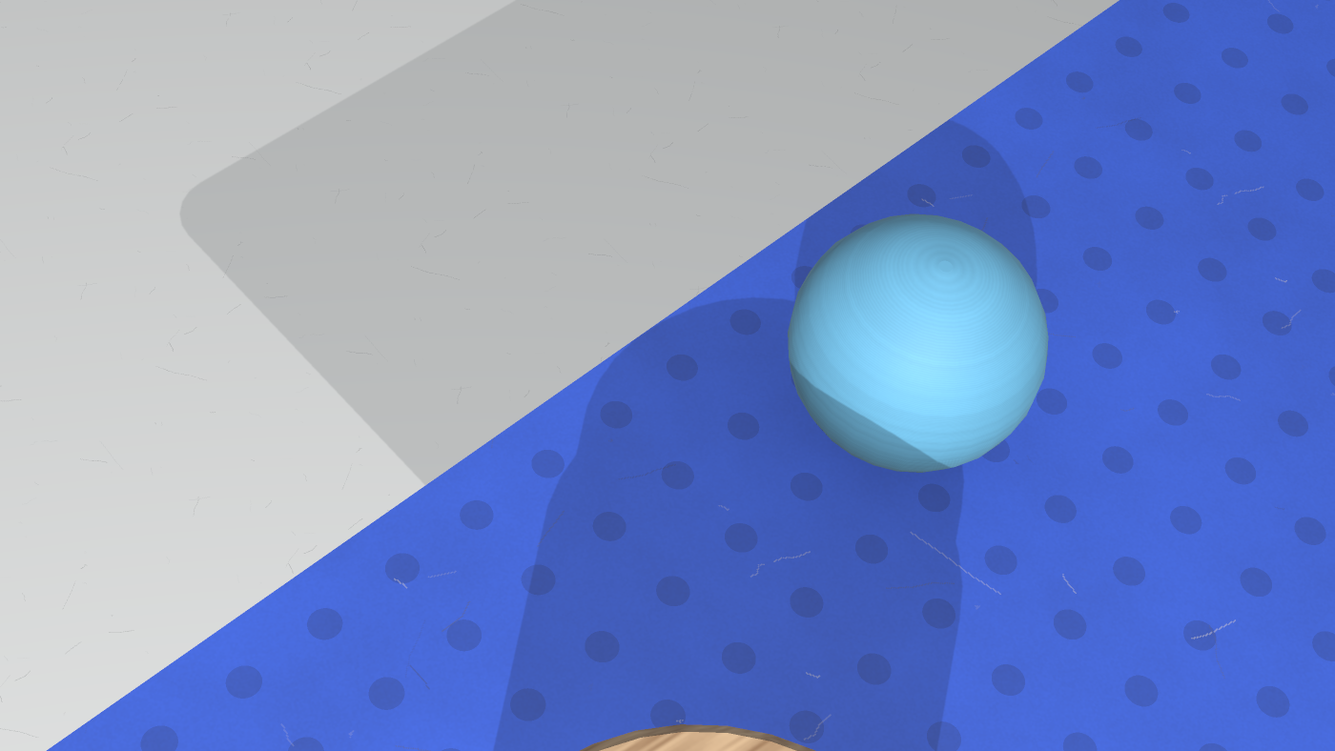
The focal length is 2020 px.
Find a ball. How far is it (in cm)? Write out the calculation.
Location: (917, 343)
Endpoints: (792, 312), (1043, 374)
Apparent span = √((1043 − 792)² + (374 − 312)²) = 259 px
Actual span ≈ 5.5 cm
Depth = focal length × actual span ÷ apparent span = 2020 × 5.5 ÷ 259 = 42.9 cm
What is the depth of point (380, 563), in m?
0.432
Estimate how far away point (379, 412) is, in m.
1.254
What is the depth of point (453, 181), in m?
1.360
